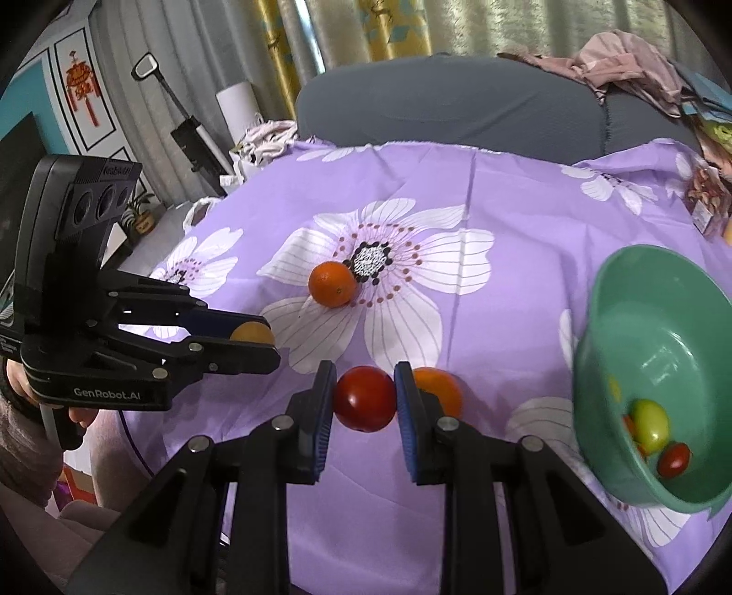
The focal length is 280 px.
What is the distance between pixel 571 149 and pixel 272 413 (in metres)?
0.657

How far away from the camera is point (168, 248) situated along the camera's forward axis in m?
1.417

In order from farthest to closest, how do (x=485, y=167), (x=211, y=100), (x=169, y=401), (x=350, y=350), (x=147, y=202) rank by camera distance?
(x=147, y=202)
(x=211, y=100)
(x=485, y=167)
(x=350, y=350)
(x=169, y=401)

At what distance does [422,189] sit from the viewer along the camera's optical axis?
37.7 centimetres

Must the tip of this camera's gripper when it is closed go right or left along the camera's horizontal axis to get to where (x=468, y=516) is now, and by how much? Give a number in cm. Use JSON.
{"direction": "right", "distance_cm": 2.0}

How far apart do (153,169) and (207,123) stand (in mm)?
927

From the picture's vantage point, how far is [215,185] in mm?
1251

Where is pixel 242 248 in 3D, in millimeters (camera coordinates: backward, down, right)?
(-368, -73, -179)

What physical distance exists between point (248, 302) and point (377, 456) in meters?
0.184

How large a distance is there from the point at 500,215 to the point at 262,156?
0.641 m

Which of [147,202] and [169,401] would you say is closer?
[169,401]

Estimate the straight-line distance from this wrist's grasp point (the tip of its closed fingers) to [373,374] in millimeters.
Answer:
17

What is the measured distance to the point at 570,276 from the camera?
0.749ft

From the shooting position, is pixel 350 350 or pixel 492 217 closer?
pixel 350 350

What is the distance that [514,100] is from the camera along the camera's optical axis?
1.326 feet

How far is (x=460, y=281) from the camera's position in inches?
9.40

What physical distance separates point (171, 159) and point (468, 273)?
2.200 metres

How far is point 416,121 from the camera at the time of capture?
52.8 centimetres

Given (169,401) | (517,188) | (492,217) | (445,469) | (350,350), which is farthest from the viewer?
(517,188)

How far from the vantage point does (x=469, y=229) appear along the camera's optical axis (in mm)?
258

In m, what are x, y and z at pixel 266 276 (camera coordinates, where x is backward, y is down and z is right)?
(-0.276, -0.024, -0.104)

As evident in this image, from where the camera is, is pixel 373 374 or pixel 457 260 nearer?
pixel 373 374

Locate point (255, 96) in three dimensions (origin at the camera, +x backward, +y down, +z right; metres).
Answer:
(-0.979, -0.942, -0.522)

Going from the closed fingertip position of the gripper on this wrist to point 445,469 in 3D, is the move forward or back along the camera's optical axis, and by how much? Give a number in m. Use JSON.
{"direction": "back", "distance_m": 0.064}

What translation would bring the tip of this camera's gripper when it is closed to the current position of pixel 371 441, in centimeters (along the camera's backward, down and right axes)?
(-4.6, 6.0, 0.2)

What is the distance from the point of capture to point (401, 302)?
250mm

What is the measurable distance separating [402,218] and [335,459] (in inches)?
9.73
